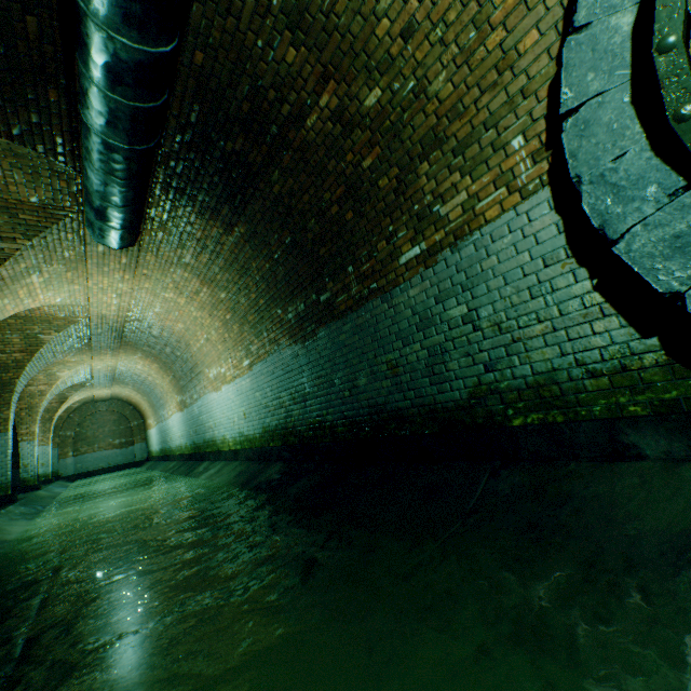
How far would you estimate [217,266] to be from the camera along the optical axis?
660 centimetres

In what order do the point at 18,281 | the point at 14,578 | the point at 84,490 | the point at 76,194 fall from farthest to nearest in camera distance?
1. the point at 84,490
2. the point at 18,281
3. the point at 76,194
4. the point at 14,578

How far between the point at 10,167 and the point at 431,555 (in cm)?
631

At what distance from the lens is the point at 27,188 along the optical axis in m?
4.71

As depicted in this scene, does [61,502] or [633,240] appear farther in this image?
[61,502]

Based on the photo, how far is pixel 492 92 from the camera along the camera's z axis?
2.66 metres

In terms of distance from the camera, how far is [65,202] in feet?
16.7

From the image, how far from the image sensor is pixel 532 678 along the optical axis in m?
1.27

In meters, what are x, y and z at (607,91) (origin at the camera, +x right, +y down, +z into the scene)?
(1.47, -1.43, 1.94)

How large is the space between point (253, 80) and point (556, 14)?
2782mm

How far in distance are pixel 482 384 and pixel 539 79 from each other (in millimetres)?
2291

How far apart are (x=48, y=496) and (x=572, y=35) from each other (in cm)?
1575

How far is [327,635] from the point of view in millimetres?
1774

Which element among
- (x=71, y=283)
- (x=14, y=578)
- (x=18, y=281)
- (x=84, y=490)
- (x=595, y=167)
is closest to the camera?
(x=595, y=167)

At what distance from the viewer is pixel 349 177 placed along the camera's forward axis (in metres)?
3.91

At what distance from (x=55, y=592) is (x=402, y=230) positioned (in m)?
4.78

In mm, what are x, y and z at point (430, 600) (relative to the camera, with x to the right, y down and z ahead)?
(412, 1242, 1681)

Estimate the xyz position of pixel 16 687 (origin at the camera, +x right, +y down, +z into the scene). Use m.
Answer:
(-1.72, 1.79, 1.81)

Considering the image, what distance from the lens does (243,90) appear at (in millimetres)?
3729

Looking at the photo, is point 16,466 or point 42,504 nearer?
point 42,504

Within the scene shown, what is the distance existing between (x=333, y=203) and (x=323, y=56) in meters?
1.39

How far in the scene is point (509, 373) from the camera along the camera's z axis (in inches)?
110

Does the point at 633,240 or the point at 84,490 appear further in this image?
the point at 84,490
